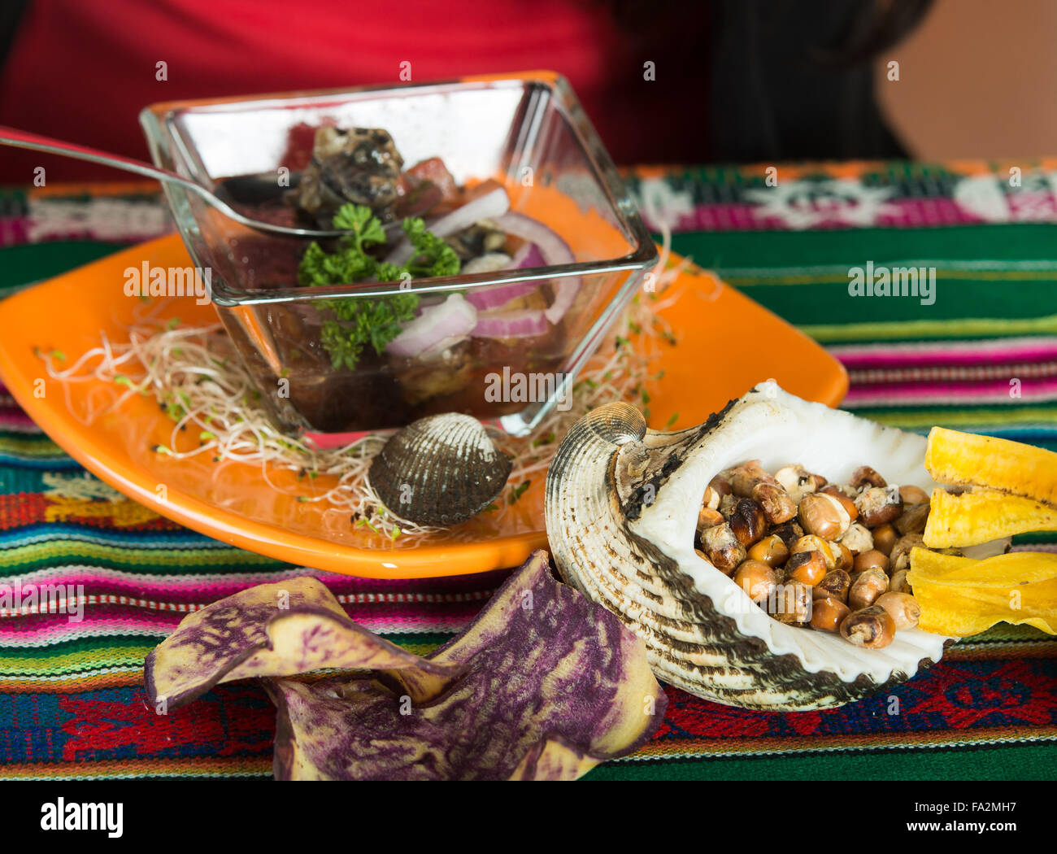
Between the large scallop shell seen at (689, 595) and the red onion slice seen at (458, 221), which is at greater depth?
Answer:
the red onion slice
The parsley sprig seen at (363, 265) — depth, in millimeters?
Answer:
449mm
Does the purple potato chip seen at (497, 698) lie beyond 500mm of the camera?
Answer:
no
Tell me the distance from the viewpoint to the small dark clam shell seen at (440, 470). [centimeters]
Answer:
42cm
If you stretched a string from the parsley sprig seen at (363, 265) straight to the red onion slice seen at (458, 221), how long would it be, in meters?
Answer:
0.04m
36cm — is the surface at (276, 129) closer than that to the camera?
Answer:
no
